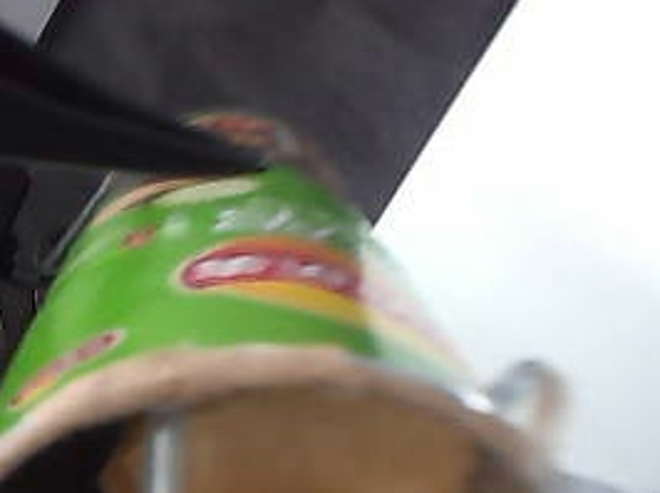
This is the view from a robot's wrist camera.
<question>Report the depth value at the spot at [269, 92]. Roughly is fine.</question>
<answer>Seen from the camera, the spot at [269, 92] lies at a depth of 2.3 metres.</answer>
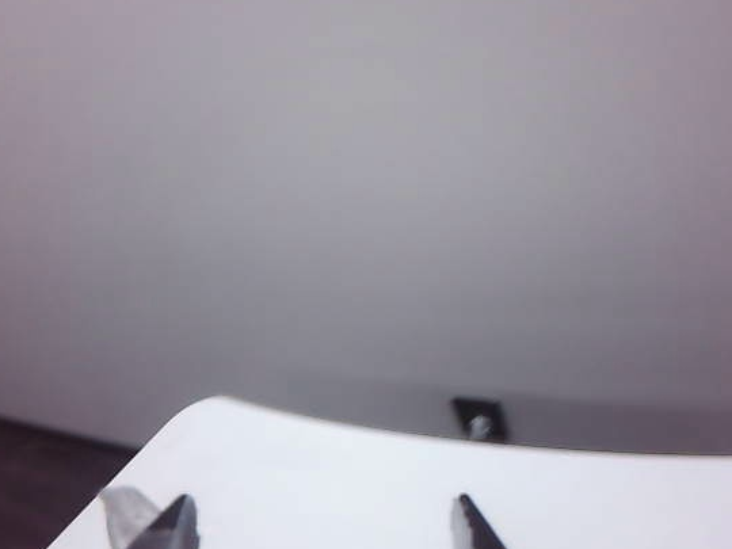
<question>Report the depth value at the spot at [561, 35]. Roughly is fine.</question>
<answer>Seen from the camera, the spot at [561, 35] lies at a depth of 0.7 metres.</answer>
